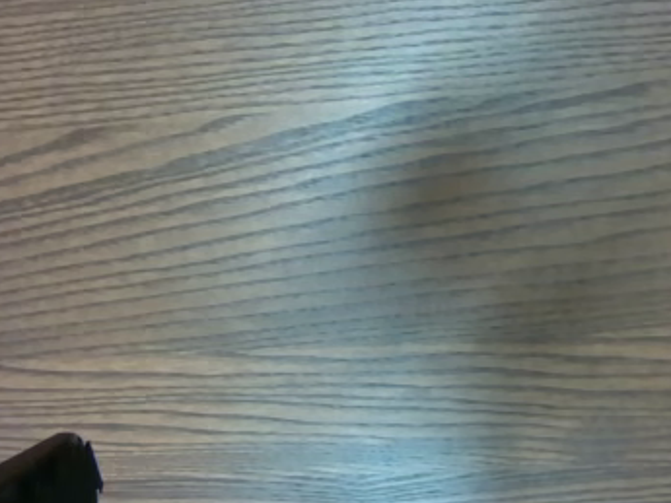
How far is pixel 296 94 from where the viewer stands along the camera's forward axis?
299 mm

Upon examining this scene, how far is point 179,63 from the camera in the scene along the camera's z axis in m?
0.305

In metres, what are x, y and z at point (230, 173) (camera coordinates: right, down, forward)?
(-0.050, -0.038, 0.313)

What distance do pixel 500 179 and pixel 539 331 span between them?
0.078m

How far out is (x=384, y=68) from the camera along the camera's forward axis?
0.289 meters

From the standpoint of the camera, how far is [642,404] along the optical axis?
0.304 meters

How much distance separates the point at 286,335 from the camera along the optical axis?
12.84 inches

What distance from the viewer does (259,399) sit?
0.337 meters

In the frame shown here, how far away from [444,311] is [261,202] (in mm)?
105

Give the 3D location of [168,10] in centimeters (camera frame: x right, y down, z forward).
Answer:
(-7.8, -11.3, 30.0)

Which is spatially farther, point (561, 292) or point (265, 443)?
point (265, 443)

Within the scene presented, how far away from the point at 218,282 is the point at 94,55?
125mm

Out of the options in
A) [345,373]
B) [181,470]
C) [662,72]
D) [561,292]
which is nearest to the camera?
[662,72]

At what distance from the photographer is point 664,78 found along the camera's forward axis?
0.884 ft

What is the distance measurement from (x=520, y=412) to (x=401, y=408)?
2.37 inches

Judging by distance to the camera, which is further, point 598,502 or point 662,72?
point 598,502

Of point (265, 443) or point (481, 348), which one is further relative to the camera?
point (265, 443)

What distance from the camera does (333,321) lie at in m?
0.320

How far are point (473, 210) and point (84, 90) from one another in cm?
19.7

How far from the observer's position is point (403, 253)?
30.7 centimetres

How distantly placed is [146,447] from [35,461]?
0.944 feet

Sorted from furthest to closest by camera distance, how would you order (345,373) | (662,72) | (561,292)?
(345,373) > (561,292) > (662,72)

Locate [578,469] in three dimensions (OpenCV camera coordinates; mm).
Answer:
(125, 112, 316)
